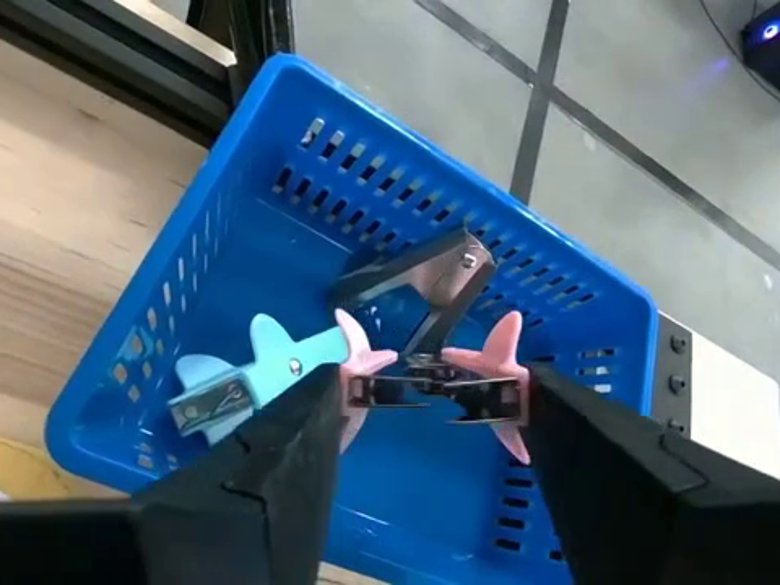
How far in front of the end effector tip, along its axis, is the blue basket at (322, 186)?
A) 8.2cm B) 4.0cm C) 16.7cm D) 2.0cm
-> A
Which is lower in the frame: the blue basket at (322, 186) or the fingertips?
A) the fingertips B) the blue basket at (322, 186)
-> A
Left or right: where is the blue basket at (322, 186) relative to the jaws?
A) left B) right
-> A
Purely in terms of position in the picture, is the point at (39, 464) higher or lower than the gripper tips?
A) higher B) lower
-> B
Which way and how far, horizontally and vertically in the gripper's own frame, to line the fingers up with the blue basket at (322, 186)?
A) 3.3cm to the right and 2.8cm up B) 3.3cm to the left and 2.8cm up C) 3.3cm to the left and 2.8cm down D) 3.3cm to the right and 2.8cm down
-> B
